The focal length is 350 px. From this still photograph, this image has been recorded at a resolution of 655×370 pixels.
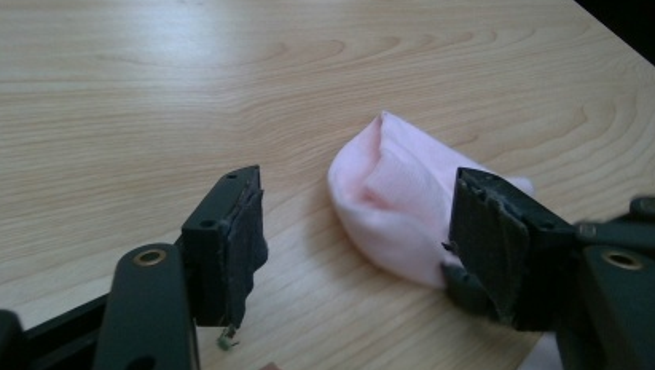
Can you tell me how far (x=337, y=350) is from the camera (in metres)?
0.12

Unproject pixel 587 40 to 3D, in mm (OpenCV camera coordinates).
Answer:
(277, -154, 370)

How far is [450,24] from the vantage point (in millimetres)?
291

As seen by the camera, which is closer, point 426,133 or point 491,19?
point 426,133

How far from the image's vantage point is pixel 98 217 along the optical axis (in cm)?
12.3

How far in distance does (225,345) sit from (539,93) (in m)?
0.29

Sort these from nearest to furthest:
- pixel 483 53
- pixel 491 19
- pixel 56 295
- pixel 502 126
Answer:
pixel 56 295 → pixel 502 126 → pixel 483 53 → pixel 491 19

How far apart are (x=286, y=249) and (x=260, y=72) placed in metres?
0.10

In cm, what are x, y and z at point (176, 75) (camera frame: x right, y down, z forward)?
(-7.5, -5.4, 17.0)

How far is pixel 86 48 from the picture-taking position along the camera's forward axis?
16.2cm

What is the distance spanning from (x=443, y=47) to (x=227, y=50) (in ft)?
0.55

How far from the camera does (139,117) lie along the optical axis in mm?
150

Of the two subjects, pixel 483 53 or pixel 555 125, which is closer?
pixel 555 125

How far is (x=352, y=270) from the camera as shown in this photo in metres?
0.14

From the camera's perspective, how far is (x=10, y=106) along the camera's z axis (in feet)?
0.44

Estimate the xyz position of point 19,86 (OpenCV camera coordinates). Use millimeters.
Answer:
(-127, -41, 141)

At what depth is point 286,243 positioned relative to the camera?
0.14 meters

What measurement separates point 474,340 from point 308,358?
71 mm

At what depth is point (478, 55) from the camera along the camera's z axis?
278mm

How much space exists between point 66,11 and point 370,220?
18.2 centimetres

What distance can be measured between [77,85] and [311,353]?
14.9cm

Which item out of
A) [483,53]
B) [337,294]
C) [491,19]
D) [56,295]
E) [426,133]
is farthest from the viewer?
[491,19]

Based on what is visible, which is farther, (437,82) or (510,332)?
(437,82)
